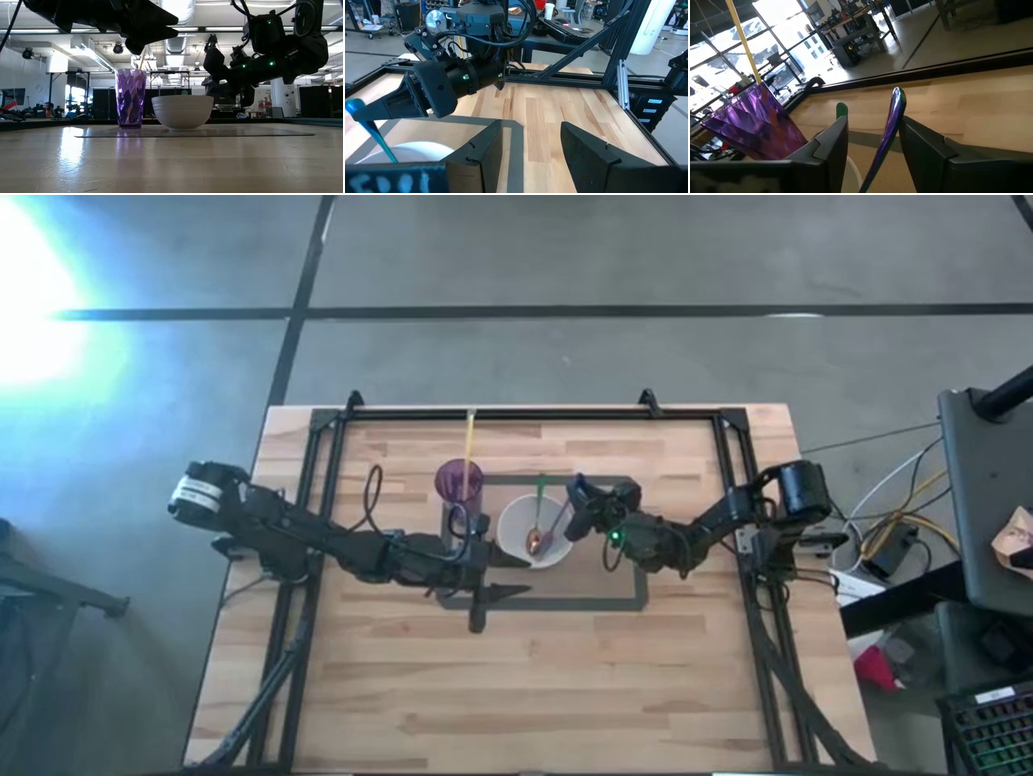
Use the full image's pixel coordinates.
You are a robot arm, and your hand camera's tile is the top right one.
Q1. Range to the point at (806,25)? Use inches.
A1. 180.9 in

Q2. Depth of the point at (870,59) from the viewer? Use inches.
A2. 131.0 in

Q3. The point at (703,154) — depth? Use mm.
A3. 473 mm

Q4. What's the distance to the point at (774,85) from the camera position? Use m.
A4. 4.106 m

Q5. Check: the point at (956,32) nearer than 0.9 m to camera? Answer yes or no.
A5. No

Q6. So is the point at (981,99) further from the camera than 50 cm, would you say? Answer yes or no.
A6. No

